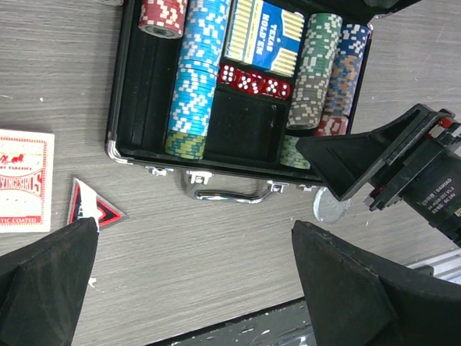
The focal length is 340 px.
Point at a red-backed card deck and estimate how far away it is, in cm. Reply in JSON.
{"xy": [10, 155], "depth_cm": 28.6}
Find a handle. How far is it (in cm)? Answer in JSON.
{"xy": [196, 178], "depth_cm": 35.3}
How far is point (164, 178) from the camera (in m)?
0.371
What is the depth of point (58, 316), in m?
0.108
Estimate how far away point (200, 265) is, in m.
0.415
